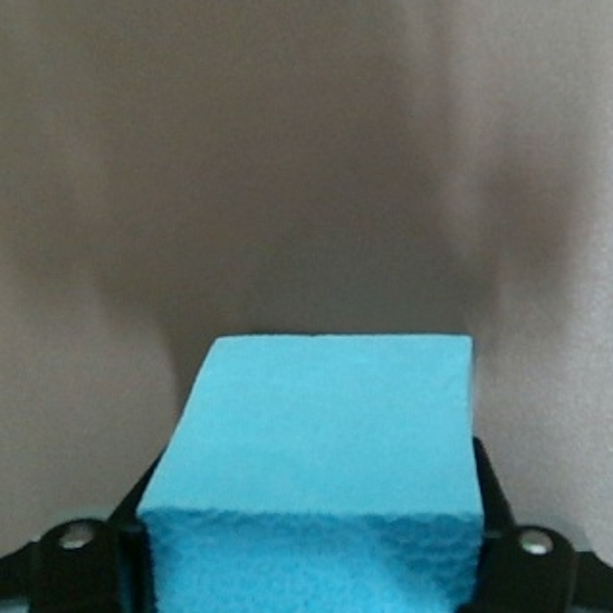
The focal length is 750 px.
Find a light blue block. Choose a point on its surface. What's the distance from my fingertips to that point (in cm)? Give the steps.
Where the fingertips would meet: pixel (328, 497), depth ≈ 16.4 cm
Light blue block: pixel (312, 514), depth ≈ 11.4 cm
Forward = object depth - fingertip depth = 11.4 - 16.4 = -5.0 cm
Right of the fingertips ≈ 0.1 cm
Down from the fingertips ≈ -1.7 cm
Total distance = √(forward² + right² + down²) = √((-5.0)² + 0.1² + (-1.7)²) = 5.3 cm
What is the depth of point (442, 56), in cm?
14.9
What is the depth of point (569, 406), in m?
0.17
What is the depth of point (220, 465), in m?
0.12
